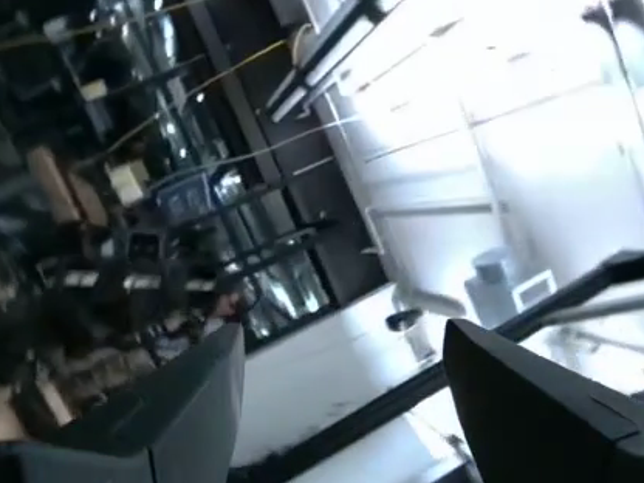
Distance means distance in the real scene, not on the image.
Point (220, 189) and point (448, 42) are 83.6 inches apart.
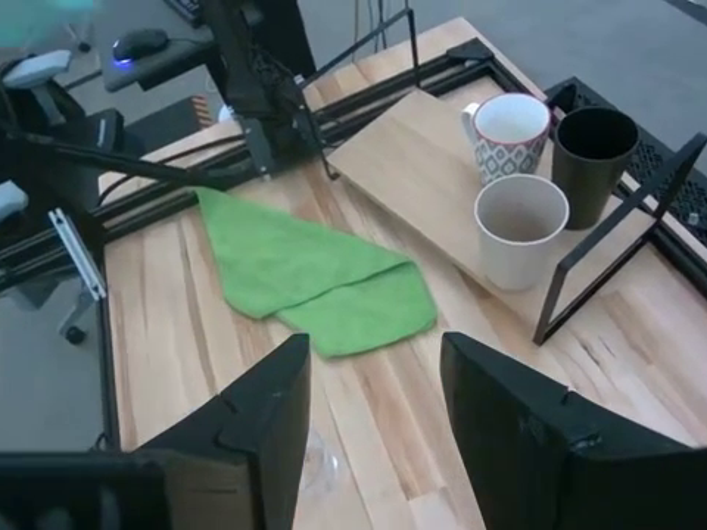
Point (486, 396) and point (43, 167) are 30.2 inches apart.
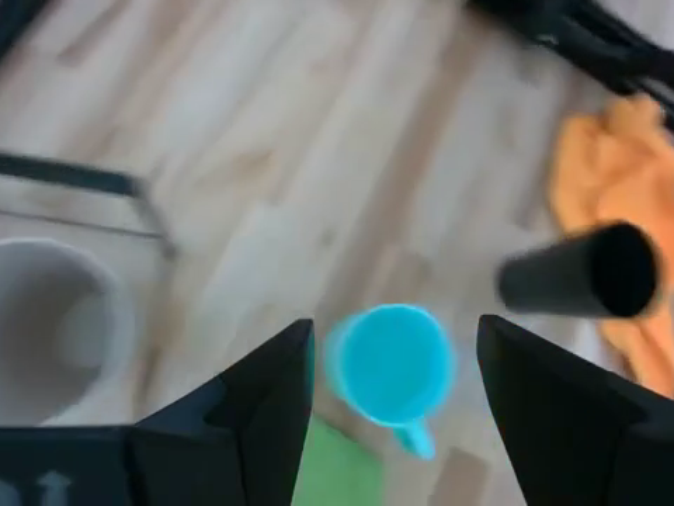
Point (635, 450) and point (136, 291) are 13.1 inches apart.
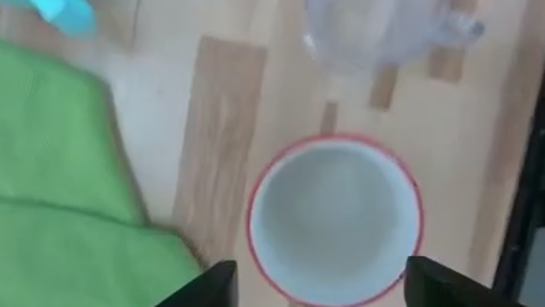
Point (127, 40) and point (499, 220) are 11.1 inches apart.
